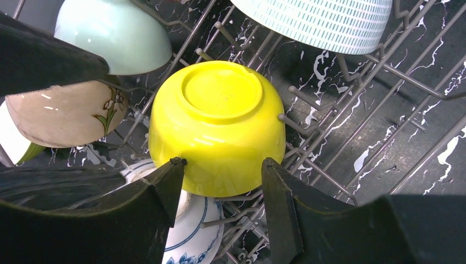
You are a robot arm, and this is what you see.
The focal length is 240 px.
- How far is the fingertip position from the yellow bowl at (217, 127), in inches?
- I'd put it at 0.9 in.
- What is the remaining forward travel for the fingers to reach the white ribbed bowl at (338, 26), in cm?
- Approx. 4.3 cm.
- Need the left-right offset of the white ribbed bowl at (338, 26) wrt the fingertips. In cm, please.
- It's 6.5 cm right.
